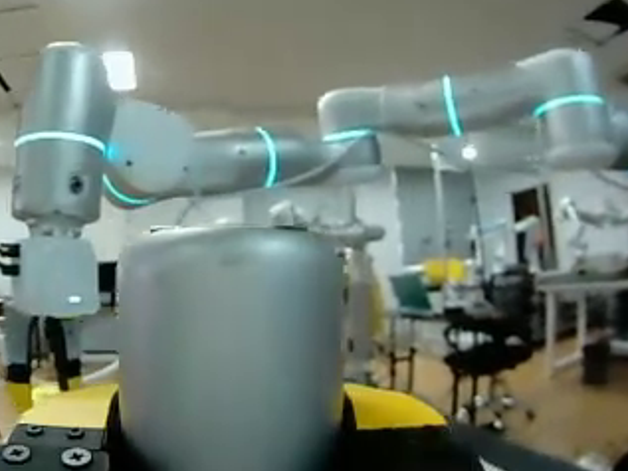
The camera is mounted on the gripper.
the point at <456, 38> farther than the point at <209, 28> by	0.40 metres
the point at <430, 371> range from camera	3.33 metres
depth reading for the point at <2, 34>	1.97 metres
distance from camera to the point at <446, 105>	0.62 metres
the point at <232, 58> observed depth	3.00 metres
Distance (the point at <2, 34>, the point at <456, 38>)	3.35 metres
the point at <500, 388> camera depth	2.65 metres
